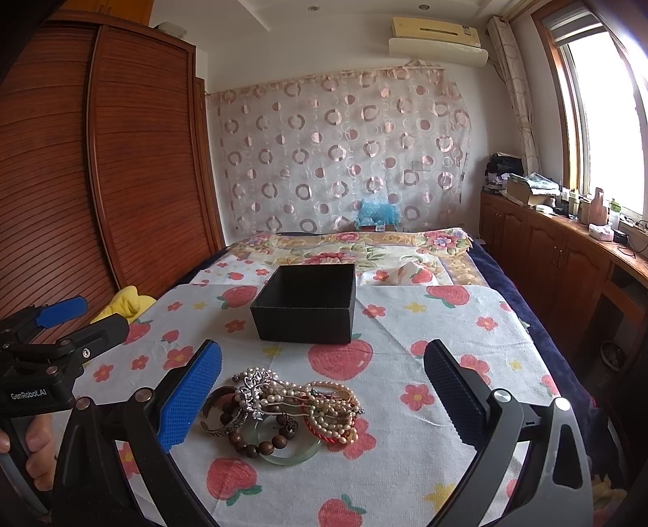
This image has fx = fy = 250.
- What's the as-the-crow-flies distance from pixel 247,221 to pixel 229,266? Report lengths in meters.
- That's roughly 1.284 m.
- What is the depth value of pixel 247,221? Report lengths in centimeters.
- The camera is 233.8 cm from pixel 247,221.
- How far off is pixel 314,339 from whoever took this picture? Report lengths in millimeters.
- Somewhere near 316 mm.
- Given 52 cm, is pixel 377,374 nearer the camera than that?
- Yes
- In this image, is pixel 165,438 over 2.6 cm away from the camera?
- Yes
